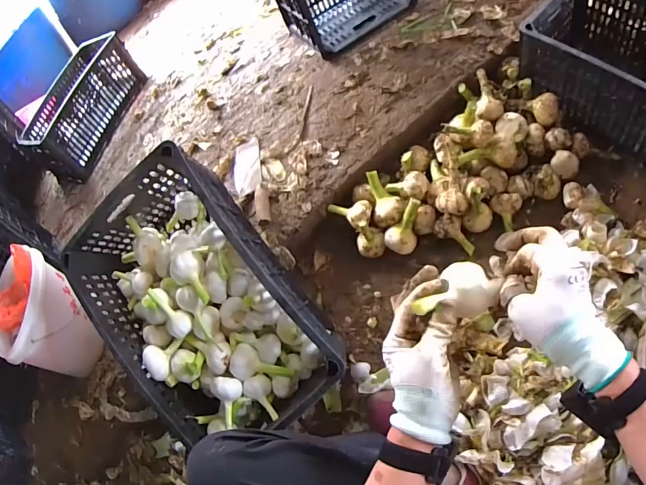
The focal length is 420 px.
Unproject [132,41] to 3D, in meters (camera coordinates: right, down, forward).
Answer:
(-0.920, -0.820, 1.571)

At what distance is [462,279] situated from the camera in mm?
372

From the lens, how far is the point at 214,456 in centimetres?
36.9

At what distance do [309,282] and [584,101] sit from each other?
67.2 centimetres

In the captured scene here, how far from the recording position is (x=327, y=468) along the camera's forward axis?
14.65 inches

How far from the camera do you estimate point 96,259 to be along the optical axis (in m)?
0.73

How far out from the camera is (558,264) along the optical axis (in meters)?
0.32

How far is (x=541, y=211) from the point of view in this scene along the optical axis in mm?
736

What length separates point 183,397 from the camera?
66.5 centimetres

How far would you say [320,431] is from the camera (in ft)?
2.48

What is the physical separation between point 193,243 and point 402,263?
0.40 metres

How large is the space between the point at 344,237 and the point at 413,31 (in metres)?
0.52

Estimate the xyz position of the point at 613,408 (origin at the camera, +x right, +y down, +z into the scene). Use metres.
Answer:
(0.233, 0.150, 0.273)

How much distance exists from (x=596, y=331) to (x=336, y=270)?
0.60 m

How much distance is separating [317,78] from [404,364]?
77.7cm

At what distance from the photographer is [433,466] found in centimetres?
33.4

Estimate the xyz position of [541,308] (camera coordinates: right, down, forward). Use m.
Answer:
(0.182, 0.059, 0.318)
